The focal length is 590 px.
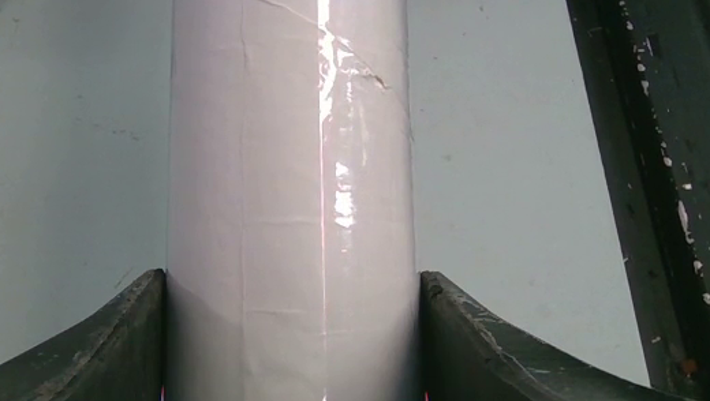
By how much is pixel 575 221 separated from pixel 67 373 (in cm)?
30.3

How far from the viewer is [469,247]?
1.086ft

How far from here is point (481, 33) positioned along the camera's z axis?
39.8 cm

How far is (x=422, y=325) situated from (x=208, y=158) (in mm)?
61

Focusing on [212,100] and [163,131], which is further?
[163,131]

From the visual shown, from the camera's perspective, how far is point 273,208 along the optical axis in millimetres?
118

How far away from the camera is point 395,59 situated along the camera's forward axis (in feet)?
0.46

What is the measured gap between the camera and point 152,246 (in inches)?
13.24

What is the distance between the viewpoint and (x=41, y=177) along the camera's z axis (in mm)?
359

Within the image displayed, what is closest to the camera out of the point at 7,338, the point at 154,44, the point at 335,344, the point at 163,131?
the point at 335,344

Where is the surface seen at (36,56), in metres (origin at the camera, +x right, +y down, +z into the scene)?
(-0.230, -0.104, 0.404)

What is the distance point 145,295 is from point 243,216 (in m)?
0.03

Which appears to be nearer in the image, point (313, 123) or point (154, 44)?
point (313, 123)

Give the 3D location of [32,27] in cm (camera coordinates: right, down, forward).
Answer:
(-23.9, -12.8, 41.6)

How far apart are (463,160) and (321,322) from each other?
257 mm

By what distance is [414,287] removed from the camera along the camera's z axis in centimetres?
13.1

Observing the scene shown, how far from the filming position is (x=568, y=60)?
38.5 centimetres

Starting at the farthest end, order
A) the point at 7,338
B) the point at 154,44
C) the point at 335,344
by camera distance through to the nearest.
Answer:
the point at 154,44 > the point at 7,338 > the point at 335,344

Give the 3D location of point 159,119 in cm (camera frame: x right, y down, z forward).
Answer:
(-12.9, -5.3, 37.6)

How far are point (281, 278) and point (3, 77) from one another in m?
0.38

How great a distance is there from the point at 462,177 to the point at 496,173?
20mm

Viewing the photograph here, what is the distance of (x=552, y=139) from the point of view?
1.180 feet

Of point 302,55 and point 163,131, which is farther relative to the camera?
point 163,131
